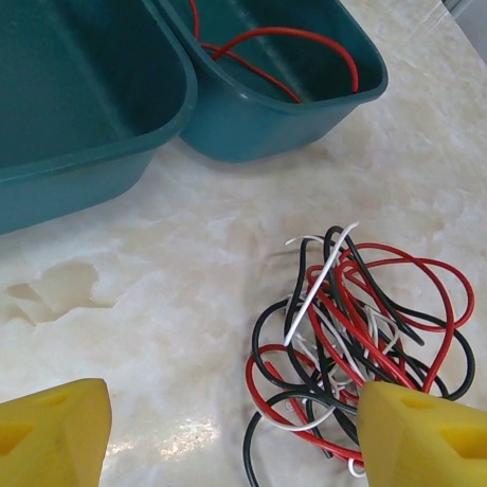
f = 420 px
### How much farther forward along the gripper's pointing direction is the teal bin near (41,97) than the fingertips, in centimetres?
Approx. 17.5cm.

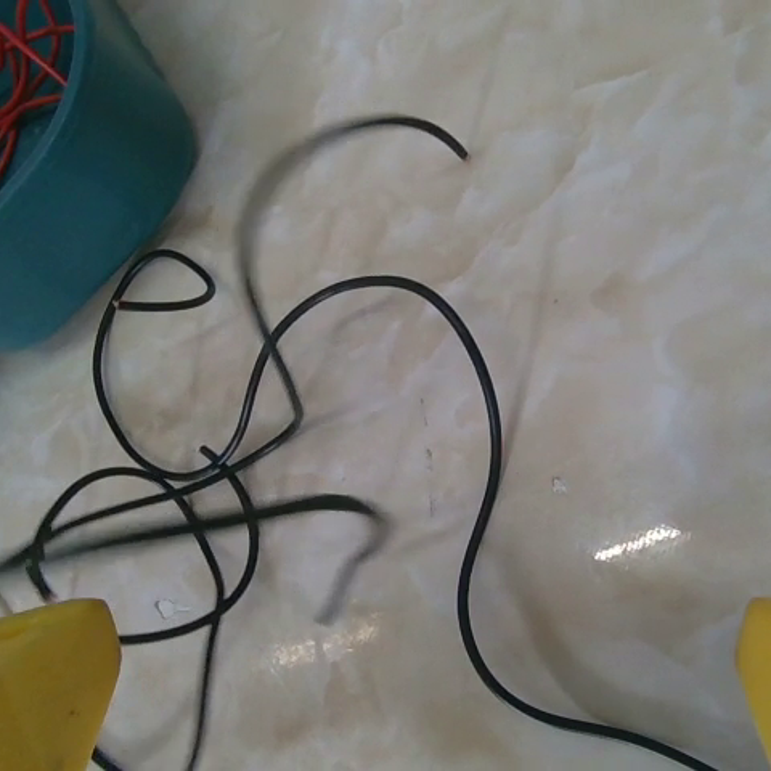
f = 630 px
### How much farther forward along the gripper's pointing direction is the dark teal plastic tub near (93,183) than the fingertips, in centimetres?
Approx. 16.2cm.

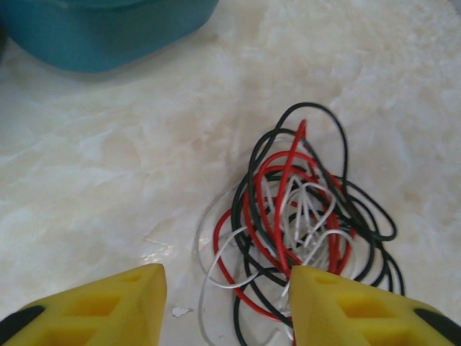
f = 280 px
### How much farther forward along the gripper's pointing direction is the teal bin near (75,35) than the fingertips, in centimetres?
Approx. 7.5cm.

